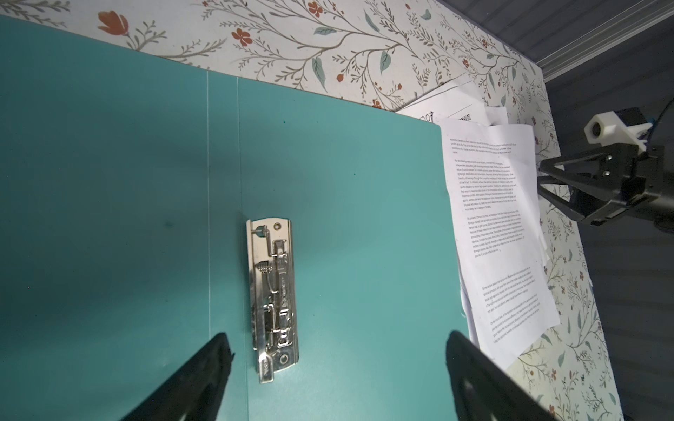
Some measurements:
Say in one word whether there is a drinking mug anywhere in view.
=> No
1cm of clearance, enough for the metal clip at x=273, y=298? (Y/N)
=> N
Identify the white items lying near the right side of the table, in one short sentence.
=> They are sheets of paper, with printed text on them.
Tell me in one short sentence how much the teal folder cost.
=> I can't tell from the photo how much the folder cost.
